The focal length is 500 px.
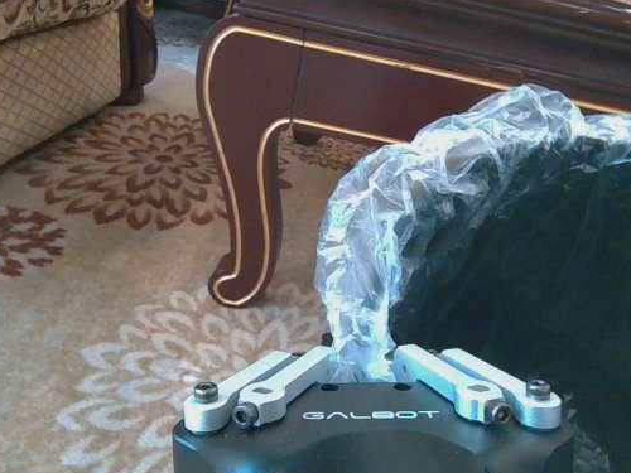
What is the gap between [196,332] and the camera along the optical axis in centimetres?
72.4

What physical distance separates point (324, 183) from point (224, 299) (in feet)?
1.648

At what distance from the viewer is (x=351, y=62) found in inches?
21.95

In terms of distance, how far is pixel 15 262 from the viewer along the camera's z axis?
78.3cm

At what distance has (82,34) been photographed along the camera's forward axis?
105.8 cm

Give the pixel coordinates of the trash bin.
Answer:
(554, 295)

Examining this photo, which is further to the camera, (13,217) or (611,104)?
(13,217)

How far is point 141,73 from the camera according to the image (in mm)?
1347

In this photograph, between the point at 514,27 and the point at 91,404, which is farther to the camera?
the point at 91,404

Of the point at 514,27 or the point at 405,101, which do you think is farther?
the point at 405,101

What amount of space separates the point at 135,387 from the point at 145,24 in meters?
1.024

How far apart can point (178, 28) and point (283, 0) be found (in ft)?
6.330

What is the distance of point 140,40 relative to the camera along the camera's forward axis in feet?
4.249

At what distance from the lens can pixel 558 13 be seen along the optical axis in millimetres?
476

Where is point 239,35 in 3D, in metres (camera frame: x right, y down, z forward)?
(-0.087, -0.229, 0.563)

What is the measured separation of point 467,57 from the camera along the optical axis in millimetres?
536

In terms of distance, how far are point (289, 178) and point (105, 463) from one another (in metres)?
0.766

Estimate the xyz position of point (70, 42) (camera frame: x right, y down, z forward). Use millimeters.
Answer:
(-505, -401, 1021)
